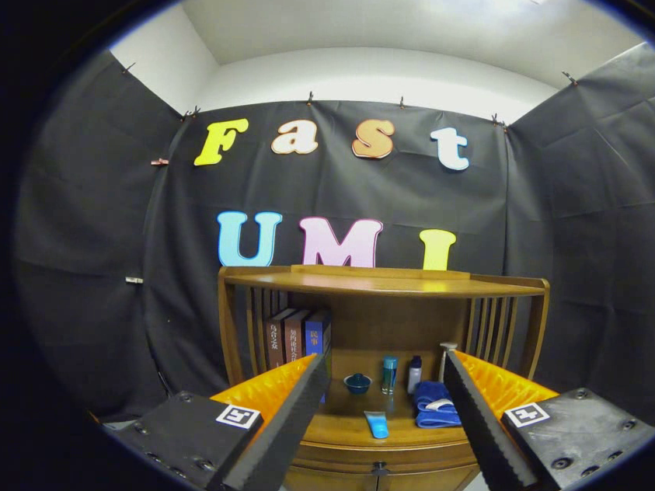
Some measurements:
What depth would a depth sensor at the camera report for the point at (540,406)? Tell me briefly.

I'd estimate 47 mm.

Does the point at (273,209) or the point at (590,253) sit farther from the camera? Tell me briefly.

The point at (273,209), by depth.

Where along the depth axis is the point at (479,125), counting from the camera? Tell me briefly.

I'd estimate 1149 mm.

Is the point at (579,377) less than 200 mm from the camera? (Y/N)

N.

